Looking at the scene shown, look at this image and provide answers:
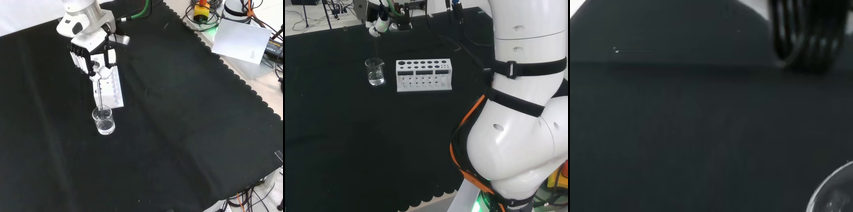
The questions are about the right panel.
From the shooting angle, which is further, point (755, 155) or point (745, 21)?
point (745, 21)

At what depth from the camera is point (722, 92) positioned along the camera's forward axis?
1.599 feet

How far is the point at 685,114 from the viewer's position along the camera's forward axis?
483 mm

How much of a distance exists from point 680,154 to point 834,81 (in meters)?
0.126

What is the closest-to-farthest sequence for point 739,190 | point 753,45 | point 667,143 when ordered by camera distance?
point 739,190, point 667,143, point 753,45

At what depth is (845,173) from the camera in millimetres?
269

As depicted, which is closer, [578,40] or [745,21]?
[745,21]

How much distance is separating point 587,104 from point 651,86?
2.25 inches

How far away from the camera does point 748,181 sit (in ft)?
1.353

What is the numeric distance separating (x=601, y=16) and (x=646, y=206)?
0.266 meters

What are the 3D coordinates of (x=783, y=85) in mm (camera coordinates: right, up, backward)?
(55, 16, -471)

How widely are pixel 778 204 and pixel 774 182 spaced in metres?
0.019

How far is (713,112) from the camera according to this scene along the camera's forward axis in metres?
0.474

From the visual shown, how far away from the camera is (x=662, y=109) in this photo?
496 mm

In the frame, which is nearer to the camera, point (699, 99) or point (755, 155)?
point (755, 155)

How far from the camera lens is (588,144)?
0.493 meters

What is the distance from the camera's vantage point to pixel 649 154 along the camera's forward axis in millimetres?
463

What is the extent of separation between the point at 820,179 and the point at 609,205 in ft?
0.492

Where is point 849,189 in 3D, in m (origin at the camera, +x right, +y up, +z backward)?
(0.062, -0.038, -0.274)

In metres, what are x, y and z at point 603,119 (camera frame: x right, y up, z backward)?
(-0.087, -0.011, -0.510)

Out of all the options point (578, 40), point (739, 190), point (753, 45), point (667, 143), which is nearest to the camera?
point (739, 190)

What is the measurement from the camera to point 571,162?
0.485 m

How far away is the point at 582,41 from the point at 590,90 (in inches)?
3.15
